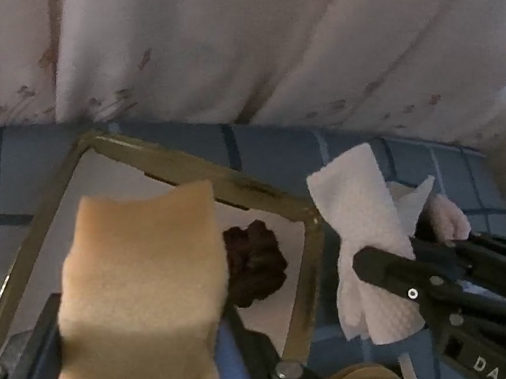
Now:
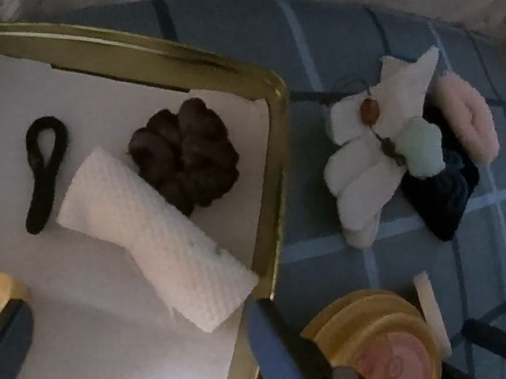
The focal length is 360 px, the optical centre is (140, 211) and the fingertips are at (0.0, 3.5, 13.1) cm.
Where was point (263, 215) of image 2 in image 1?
[295, 307]
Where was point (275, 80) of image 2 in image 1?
[315, 211]
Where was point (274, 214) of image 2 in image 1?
[306, 307]
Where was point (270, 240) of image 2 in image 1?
[302, 325]
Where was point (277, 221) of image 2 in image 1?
[309, 312]
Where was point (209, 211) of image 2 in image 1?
[260, 302]
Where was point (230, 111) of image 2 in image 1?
[279, 229]
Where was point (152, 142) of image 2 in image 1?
[228, 250]
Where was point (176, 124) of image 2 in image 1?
[246, 239]
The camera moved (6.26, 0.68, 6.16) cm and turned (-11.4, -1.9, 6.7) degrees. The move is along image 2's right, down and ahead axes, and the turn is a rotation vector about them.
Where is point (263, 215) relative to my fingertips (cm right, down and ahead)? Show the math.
In image 1: (295, 307)
Lens distortion: too large to triangulate
Depth: about 18.7 cm
Right of the camera: about 6.6 cm
Down from the camera: about 0.2 cm
Offset = (right, down, depth) - fingertips = (6.6, 0.2, 18.7) - (0.0, 3.5, 13.1) = (6.6, -3.3, 5.6) cm
Between the fingers? no
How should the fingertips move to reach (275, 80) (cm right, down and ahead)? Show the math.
In image 1: (315, 211)
Lens distortion: too large to triangulate
Depth: about 17.7 cm
Right of the camera: about 7.4 cm
Down from the camera: about -7.1 cm
Offset = (right, down, depth) - fingertips = (7.4, -7.1, 17.7) - (0.0, 3.5, 13.1) = (7.4, -10.6, 4.6) cm
Between the fingers? no
